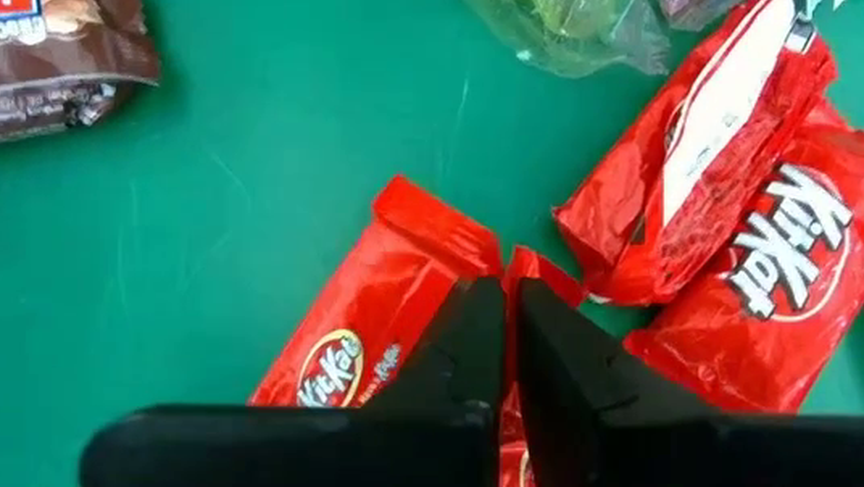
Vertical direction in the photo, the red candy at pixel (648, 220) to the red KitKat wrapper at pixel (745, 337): down.
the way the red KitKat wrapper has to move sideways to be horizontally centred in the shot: left.
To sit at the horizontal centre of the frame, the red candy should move left.
